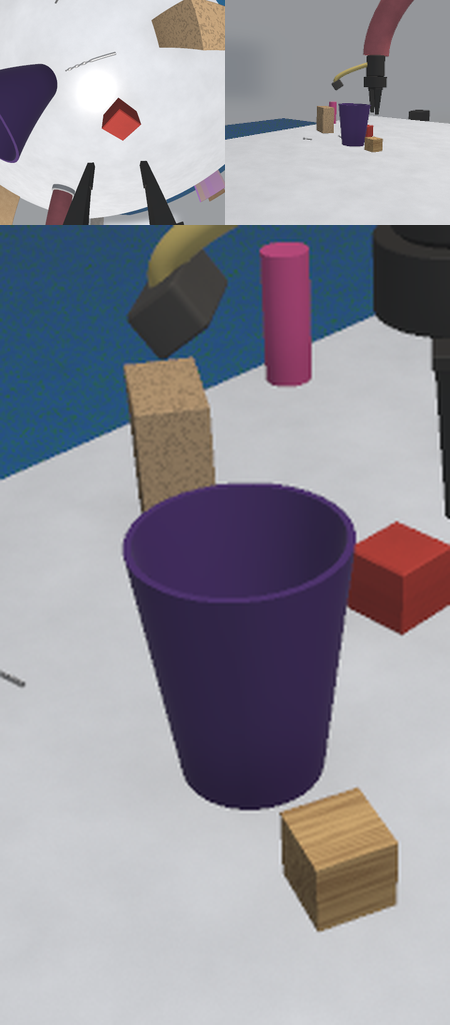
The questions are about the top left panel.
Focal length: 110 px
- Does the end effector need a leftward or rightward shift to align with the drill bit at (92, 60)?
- left
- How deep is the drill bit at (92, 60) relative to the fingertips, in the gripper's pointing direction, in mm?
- 66 mm
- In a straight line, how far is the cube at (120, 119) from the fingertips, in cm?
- 5.1 cm
